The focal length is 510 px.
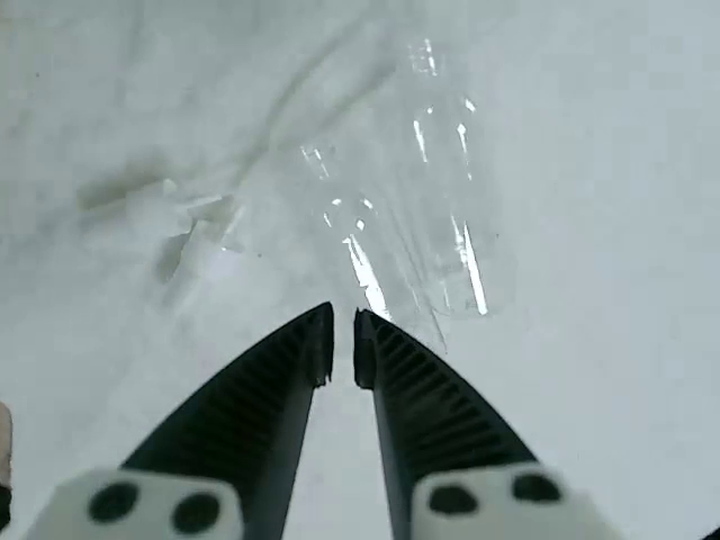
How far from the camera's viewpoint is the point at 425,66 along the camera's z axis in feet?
0.699

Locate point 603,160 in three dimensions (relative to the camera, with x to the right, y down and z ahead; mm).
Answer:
(110, -52, 242)

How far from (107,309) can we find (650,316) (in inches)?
10.78

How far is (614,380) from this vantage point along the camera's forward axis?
0.948ft

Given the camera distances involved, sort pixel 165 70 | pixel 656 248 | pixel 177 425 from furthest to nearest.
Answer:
1. pixel 656 248
2. pixel 165 70
3. pixel 177 425

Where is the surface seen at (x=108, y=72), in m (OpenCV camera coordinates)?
(-0.100, -0.075, 0.194)

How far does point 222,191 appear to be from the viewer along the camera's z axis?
0.215 m

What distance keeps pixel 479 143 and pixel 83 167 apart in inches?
6.53

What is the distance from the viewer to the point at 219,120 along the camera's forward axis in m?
0.206

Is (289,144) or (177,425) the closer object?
(177,425)

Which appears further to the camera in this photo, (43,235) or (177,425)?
(43,235)

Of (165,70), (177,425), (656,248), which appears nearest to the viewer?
(177,425)

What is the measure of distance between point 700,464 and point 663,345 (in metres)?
0.104

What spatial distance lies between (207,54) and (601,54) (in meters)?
0.168

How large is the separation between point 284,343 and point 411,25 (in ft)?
0.490

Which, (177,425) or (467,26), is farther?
(467,26)

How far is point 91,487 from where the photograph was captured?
0.240ft

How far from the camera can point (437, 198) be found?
233 mm

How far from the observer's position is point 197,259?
223 mm

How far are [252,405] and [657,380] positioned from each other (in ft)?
0.898

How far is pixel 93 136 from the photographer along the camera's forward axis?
0.656 ft

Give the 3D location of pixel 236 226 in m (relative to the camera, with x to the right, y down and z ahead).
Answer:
(-0.059, -0.019, 0.221)

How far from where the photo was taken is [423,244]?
0.239 metres
